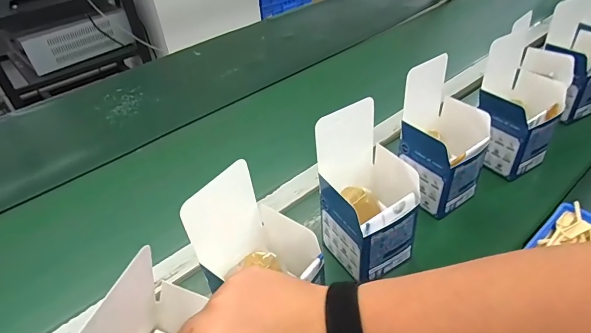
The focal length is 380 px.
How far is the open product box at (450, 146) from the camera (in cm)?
49.6
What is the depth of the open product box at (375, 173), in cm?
43.0
